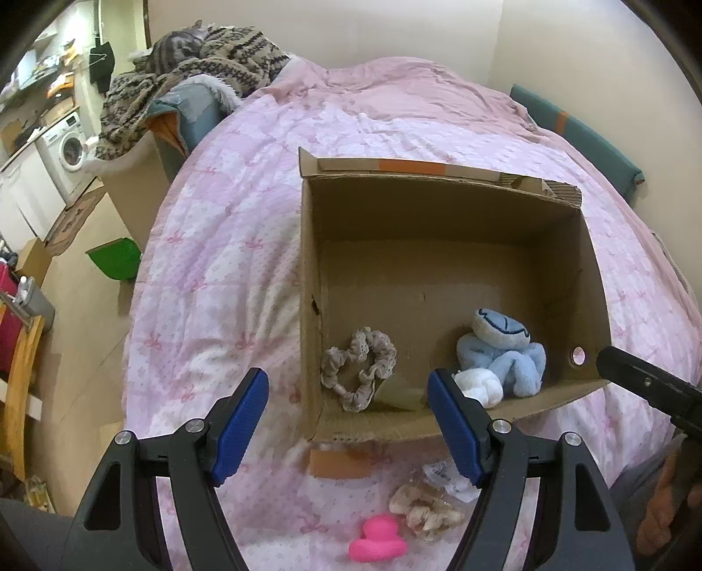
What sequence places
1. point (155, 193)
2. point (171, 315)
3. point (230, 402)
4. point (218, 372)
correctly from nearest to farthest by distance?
point (230, 402) → point (218, 372) → point (171, 315) → point (155, 193)

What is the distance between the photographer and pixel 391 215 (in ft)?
0.783

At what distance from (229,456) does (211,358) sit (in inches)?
8.33

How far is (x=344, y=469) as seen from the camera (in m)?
0.192

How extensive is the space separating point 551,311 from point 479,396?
6.94 inches

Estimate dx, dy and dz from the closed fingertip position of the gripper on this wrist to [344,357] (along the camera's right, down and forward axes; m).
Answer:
(-0.003, 0.018, 0.105)

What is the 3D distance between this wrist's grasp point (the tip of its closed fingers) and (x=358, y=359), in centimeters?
10.5

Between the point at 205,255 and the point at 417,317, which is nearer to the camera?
the point at 417,317

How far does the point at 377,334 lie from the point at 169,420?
23.4 cm

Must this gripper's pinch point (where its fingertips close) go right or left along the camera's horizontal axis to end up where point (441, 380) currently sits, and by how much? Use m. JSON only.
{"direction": "right", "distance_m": 0.039}

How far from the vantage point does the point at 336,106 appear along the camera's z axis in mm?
713

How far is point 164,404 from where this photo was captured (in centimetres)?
23.2

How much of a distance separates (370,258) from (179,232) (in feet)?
0.804

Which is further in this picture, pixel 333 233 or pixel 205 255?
pixel 205 255

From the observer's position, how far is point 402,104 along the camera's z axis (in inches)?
33.51

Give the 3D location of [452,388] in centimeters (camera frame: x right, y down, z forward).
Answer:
(4.1, 3.5, 9.7)

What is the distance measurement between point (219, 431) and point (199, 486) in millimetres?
23

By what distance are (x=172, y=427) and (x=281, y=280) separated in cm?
20.3

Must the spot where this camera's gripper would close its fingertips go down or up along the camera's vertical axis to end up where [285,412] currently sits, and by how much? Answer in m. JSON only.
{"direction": "down", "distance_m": 0.067}

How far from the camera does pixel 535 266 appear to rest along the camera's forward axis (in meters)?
0.285

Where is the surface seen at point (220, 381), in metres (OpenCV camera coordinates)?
(-0.124, 0.081, 0.235)

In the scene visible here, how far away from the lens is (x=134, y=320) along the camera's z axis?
250 millimetres

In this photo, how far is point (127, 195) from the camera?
1.843 feet

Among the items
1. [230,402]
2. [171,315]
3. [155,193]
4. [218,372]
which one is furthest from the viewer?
[155,193]

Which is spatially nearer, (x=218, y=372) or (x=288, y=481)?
(x=288, y=481)

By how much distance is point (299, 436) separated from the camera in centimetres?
21.5

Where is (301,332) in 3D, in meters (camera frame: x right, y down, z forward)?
(-0.028, 0.020, 0.159)
